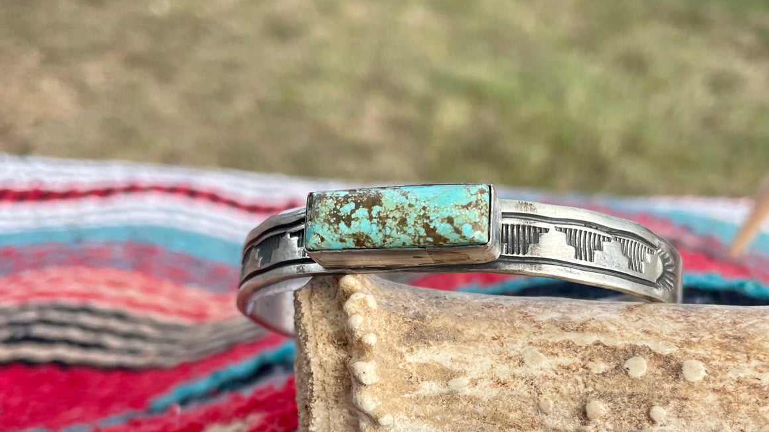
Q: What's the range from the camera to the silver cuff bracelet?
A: The silver cuff bracelet sits about 9in away.
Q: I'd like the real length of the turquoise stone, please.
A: Somewhere around 1in.
